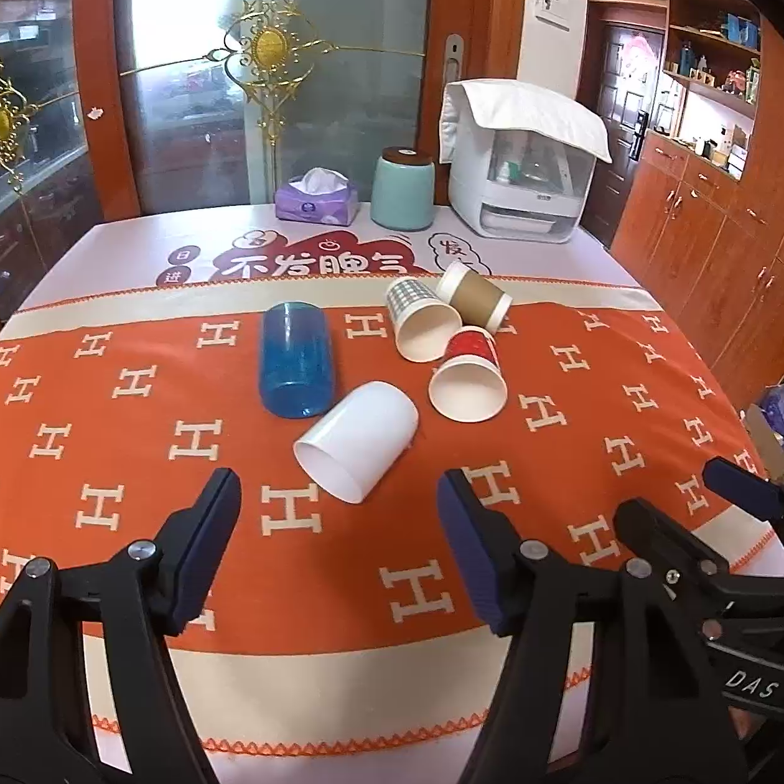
- pixel of the blue cup: column 294, row 359
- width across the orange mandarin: Not visible
- plain white cup (x, y): column 358, row 439
